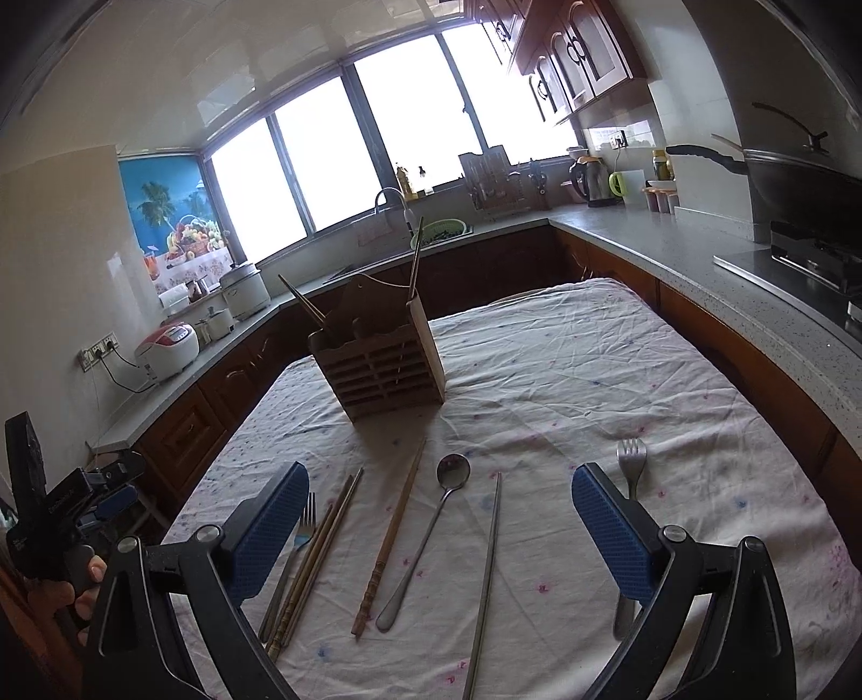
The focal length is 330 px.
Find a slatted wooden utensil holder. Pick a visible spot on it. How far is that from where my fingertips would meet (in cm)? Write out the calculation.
Where the fingertips would meet: pixel (440, 461), depth ≈ 12.9 cm
Slatted wooden utensil holder: pixel (381, 370), depth ≈ 42.3 cm
Forward = object depth - fingertip depth = 42.3 - 12.9 = 29.4 cm
Right of the fingertips ≈ -7.3 cm
Down from the fingertips ≈ -3.5 cm
Total distance = √(forward² + right² + down²) = √(29.4² + (-7.3)² + (-3.5)²) = 30.5 cm
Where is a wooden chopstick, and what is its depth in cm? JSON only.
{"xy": [357, 628], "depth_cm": 19.3}
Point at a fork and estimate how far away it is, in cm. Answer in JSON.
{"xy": [306, 528], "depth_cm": 30.7}
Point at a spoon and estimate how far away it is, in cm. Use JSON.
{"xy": [453, 470], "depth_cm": 31.3}
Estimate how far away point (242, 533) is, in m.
0.067
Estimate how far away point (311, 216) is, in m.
2.111
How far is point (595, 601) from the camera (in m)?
0.164
